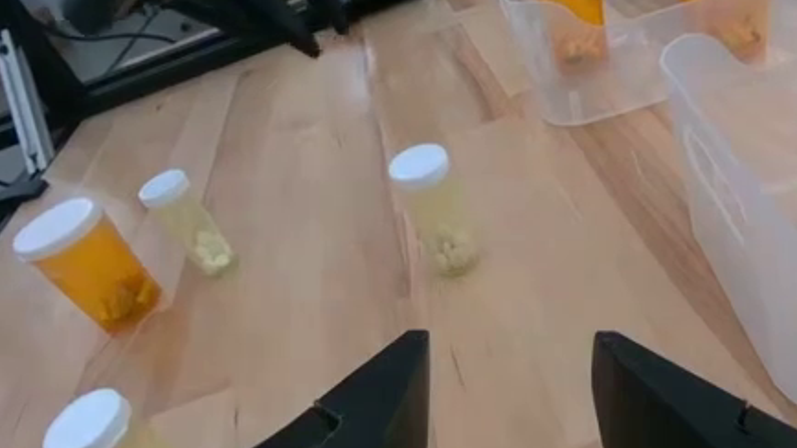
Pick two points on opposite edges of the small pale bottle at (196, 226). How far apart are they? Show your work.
True size ≈ 6.4 cm
Edge pixels: (155, 178), (230, 266)
Size in the image = √((230 − 155)² + (266 − 178)²) = 116 px
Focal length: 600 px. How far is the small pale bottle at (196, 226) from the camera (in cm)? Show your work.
Depth = focal length × true size / size in the image = 600 × 6.4 / 116 = 33.1 cm
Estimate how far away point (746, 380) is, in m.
0.206
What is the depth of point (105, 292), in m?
0.327
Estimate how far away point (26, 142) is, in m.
0.587
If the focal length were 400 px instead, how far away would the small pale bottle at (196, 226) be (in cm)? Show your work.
Depth = focal length × true size / size in the image = 400 × 6.4 / 116 = 22.1 cm
